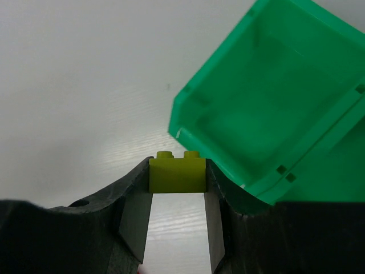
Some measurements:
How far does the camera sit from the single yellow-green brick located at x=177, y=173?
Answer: Approximately 124 mm
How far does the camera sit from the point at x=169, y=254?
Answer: Approximately 297 mm
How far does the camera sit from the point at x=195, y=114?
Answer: Approximately 264 mm
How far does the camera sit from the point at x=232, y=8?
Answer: Approximately 280 mm
